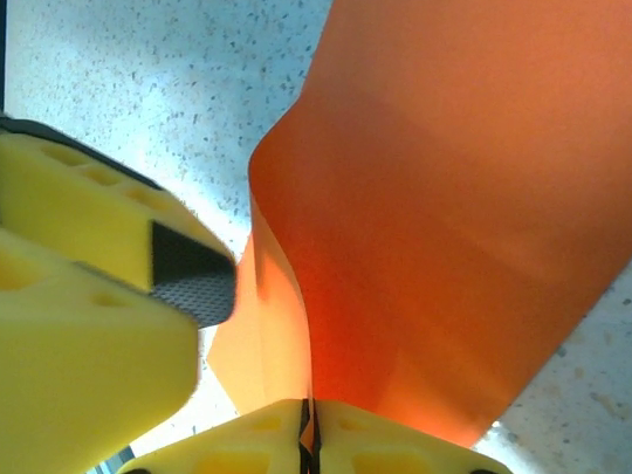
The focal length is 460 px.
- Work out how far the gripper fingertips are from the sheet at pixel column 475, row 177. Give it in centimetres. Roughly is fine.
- about 6 centimetres
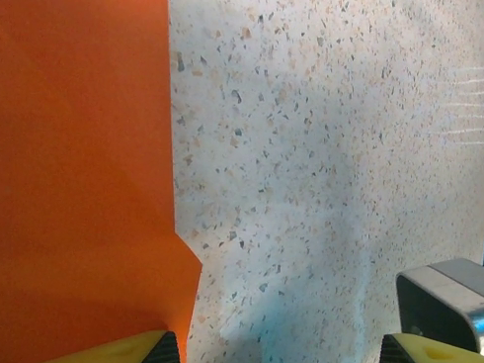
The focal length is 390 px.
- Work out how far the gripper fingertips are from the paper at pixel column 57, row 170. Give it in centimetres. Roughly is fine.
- about 6 centimetres
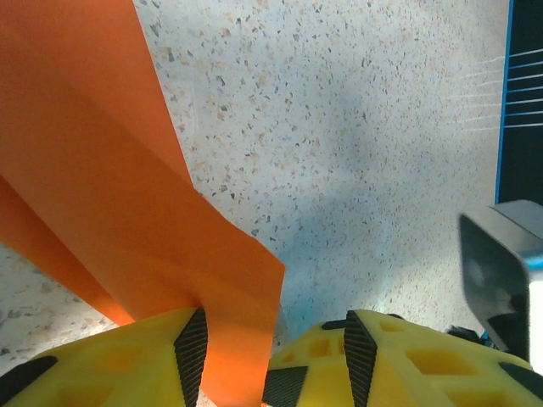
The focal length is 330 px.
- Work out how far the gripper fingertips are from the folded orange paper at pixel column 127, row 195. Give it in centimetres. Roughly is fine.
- about 6 centimetres
